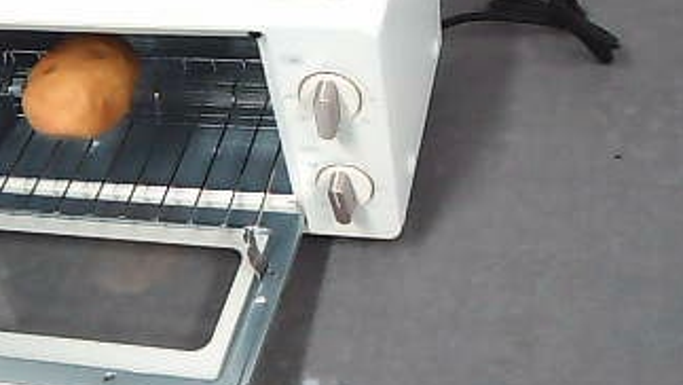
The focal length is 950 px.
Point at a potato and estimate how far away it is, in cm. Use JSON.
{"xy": [81, 87], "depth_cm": 60.3}
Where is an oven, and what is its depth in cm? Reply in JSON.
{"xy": [157, 7], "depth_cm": 53.0}
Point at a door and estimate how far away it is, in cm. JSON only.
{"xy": [60, 307], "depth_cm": 66.5}
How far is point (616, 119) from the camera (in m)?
0.718
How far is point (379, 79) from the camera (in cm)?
52.9
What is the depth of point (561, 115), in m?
0.728
